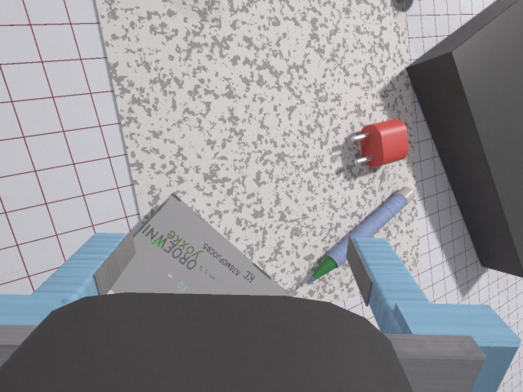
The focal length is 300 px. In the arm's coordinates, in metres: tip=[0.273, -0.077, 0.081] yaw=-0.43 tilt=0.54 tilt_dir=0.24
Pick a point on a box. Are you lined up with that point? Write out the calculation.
Box: at (480, 126)
Going straight down, the gripper lands at: (195, 213)
Offset right in the image ≈ 0.243 m
Offset up in the image ≈ 0.070 m
Image right, in the arm's axes = (cos(yaw), sin(yaw)) = (cos(-0.43), sin(-0.43)) = (0.909, -0.417)
Image up, in the arm's axes = (-sin(yaw), cos(yaw)) = (0.417, 0.909)
Move = offset right × image right + offset up × image up = 0.243 × (0.909, -0.417) + 0.070 × (0.417, 0.909) = (0.250, -0.038) m
Target = tip + move = (0.273, -0.077) + (0.250, -0.038) = (0.523, -0.115) m
Distance to move = √(0.250² + (-0.038)²) = 0.253 m
Lined up (within 0.02 m)? 0.253 ≥ 0.02, so no
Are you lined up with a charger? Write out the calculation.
Charger: at (382, 143)
Going straight down, the gripper lands at: (195, 213)
Offset right in the image ≈ 0.149 m
Offset up in the image ≈ 0.053 m
Image right, in the arm's axes = (cos(yaw), sin(yaw)) = (cos(-0.43), sin(-0.43)) = (0.909, -0.417)
Image up, in the arm's axes = (-sin(yaw), cos(yaw)) = (0.417, 0.909)
Move = offset right × image right + offset up × image up = 0.149 × (0.909, -0.417) + 0.053 × (0.417, 0.909) = (0.158, -0.014) m
Target = tip + move = (0.273, -0.077) + (0.158, -0.014) = (0.431, -0.091) m
Distance to move = √(0.158² + (-0.014)²) = 0.159 m
Lined up (within 0.02 m)? 0.159 ≥ 0.02, so no
